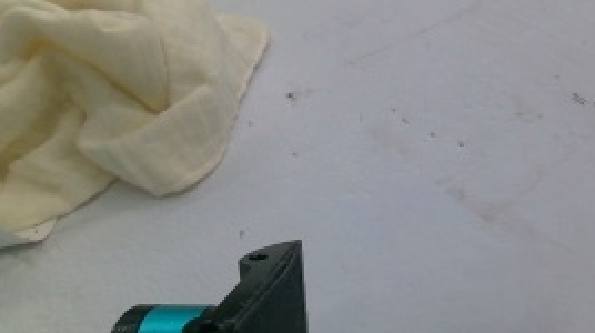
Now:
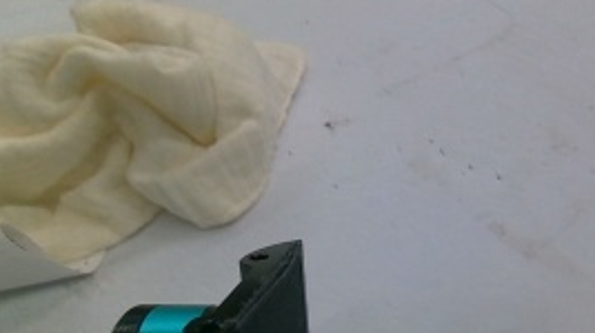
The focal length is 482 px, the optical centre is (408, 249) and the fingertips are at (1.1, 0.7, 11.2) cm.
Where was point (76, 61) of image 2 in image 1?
[16, 21]
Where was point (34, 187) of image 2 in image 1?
out of view
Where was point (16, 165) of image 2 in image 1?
out of view
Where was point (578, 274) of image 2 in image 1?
[537, 235]
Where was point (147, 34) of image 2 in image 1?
out of view
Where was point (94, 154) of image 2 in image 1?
[43, 121]
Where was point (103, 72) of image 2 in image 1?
[46, 34]
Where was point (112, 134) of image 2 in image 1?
[63, 102]
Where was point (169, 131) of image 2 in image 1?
[120, 97]
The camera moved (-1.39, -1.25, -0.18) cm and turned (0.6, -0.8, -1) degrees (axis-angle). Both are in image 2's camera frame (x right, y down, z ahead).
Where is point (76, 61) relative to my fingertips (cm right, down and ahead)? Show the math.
Same point in image 1: (16, 21)
Lens distortion: small
Corrected for the turn = (16, 21) rotated by (-0.6, 0.8, 1) degrees = (33, 23)
Shift in x = 33 − 76 = -43 px
Pixels from centre = 33 − 408 = -375 px
Depth = (focal length × move right − pixels from centre × move ahead) ÷ shift = (482 × (-1.39) − (-375) × (-0.18)) ÷ (-43) = (-669.98 − 67.5) ÷ (-43) = -737.48 ÷ (-43) = 17.2 cm
Right of the camera ≈ -12.0 cm
Down from the camera ≈ -6.8 cm
From the fingertips = (right, down, depth) − fingertips = (-12.0, -6.8, 17.2) − (1.1, 0.7, 11.2) = (-13.1, -7.5, 6.0) cm
Would the fingertips close on that exact spot? no
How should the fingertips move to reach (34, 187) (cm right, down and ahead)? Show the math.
Same point in image 1: out of view, so can't triangulate
Depth ≈ 18.5 cm
Right of the camera = (x − centre x) × depth ÷ focal length = (34 − 408) × 18.5 ÷ 482 = -14.4 cm
Down from the camera = (y − centre y) × depth ÷ focal length = (187 − 249) × 18.5 ÷ 482 = -2.4 cm
From the fingertips = (right, down, depth) − fingertips = (-14.4, -2.4, 18.5) − (1.1, 0.7, 11.2) = (-15.5, -3.1, 7.3) cm
Would the fingertips close on that exact spot? no
